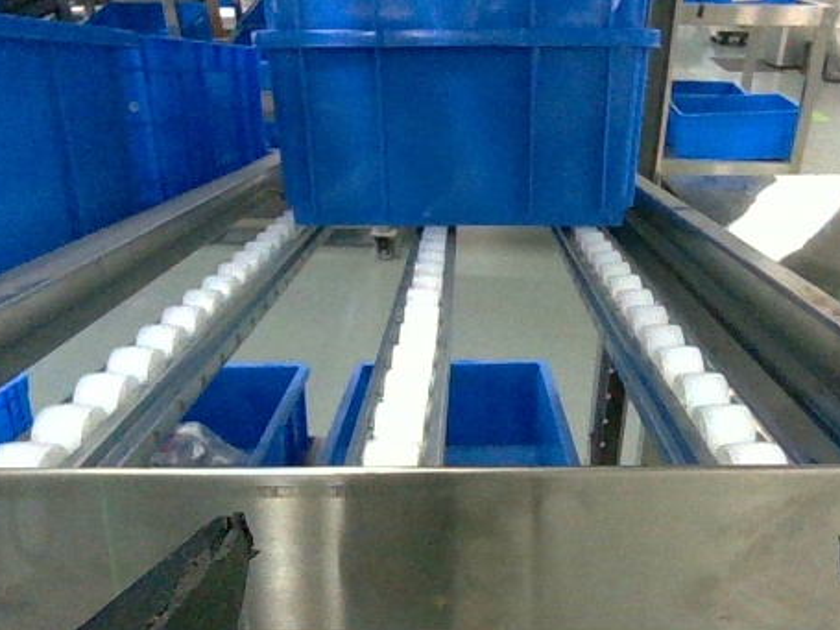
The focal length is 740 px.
check: width of the large blue crate at (416,126) < 24 centimeters? Answer yes or no.
yes
What is the depth value of the large blue crate at (416,126)?
65.0 centimeters
What's your best estimate of how long the large blue crate at (416,126) is?
31.4 centimeters
